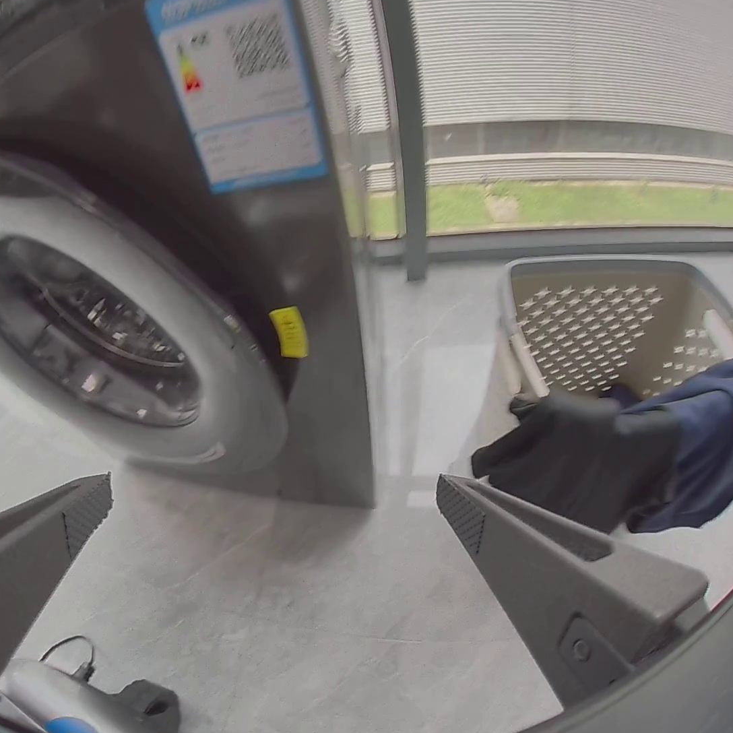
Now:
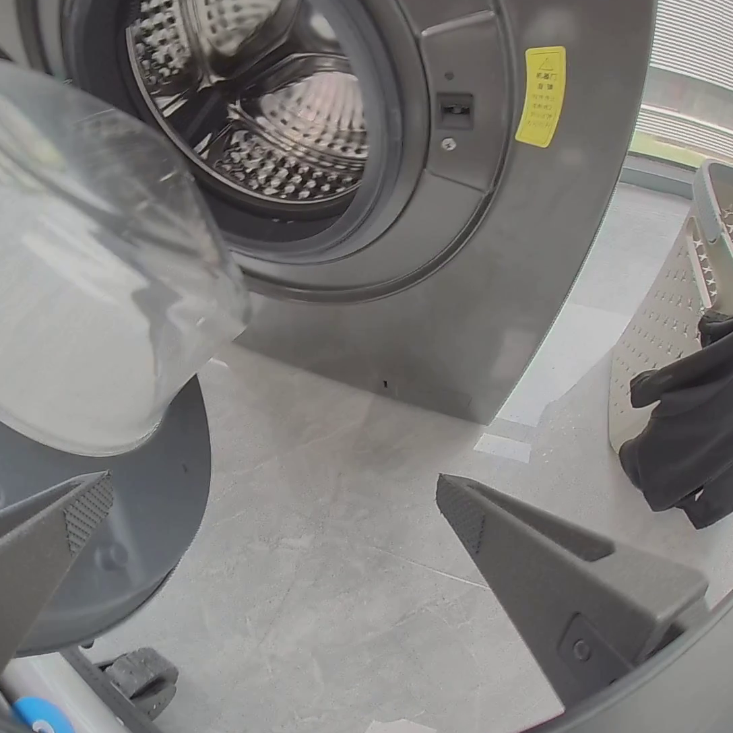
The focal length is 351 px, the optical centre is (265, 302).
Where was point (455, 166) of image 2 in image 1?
[258, 366]
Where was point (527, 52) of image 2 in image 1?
[272, 312]
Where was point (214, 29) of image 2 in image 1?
hidden
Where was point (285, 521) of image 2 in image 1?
[221, 621]
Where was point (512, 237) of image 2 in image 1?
[312, 400]
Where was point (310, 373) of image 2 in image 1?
[221, 489]
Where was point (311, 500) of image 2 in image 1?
[240, 599]
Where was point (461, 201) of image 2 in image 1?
[270, 383]
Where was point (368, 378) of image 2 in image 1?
[266, 488]
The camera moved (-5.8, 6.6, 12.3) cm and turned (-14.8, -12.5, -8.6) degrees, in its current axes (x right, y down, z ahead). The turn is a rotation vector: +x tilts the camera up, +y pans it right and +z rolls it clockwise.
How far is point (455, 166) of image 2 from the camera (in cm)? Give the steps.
Match in image 1: (258, 366)
Lens distortion: too large to triangulate
Depth by eye ≈ 19.7 cm
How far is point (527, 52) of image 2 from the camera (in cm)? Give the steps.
Match in image 1: (272, 312)
Lens distortion: too large to triangulate
Depth by eye ≈ 12.0 cm
